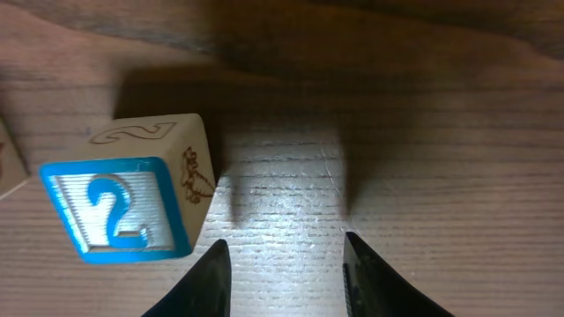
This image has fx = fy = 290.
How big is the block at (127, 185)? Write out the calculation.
True size ~ 4.1 cm
Edges: (121, 119), (135, 261)
Size in the image = sqrt((135 - 121)**2 + (261 - 119)**2) = 143 px
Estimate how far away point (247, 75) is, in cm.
8.3
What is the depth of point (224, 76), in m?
0.08
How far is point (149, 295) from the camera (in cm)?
12.3
